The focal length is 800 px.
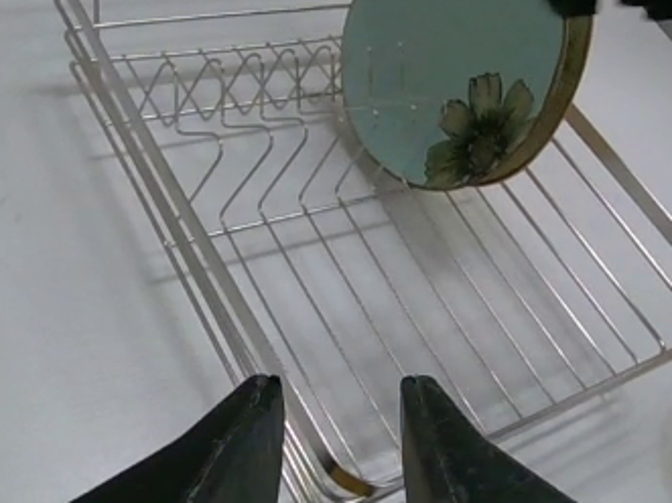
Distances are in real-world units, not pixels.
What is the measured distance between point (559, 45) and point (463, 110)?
81 mm

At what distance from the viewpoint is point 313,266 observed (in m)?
0.55

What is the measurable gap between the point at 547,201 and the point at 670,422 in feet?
0.69

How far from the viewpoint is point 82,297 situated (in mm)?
481

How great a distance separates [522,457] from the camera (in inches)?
19.79

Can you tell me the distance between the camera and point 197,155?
584 millimetres

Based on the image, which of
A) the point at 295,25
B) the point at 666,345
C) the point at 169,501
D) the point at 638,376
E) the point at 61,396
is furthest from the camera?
the point at 295,25

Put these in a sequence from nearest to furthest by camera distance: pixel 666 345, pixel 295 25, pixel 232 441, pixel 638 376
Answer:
pixel 232 441, pixel 638 376, pixel 666 345, pixel 295 25

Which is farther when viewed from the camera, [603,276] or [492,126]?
[603,276]

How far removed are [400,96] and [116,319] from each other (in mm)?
262

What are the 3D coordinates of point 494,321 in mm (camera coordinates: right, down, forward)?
(114, 51, 568)

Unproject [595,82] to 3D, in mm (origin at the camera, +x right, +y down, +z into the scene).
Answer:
(267, -174, 816)

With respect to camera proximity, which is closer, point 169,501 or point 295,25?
point 169,501

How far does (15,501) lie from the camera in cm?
39.5

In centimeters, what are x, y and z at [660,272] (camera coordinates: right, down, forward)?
(27.2, 1.8, 65.2)

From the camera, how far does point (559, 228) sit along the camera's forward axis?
65.5 centimetres

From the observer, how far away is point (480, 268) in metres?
0.60

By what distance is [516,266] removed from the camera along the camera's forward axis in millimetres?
610

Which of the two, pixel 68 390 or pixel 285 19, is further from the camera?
pixel 285 19

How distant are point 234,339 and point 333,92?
0.882 ft

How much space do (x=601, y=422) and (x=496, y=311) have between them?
4.25 inches

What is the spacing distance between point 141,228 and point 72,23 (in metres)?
0.20

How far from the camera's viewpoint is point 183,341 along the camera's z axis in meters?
0.48
